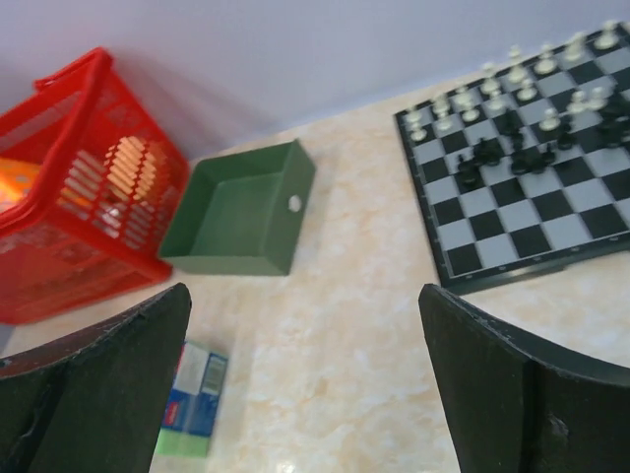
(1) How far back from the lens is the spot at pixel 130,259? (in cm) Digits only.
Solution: 53.8
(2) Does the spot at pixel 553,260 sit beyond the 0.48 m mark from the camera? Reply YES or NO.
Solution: NO
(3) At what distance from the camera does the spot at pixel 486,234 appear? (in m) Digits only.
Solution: 0.396
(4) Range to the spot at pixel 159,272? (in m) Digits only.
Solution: 0.588
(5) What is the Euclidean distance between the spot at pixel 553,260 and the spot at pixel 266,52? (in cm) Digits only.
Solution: 46.1
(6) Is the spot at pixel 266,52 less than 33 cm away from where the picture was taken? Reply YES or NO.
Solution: NO
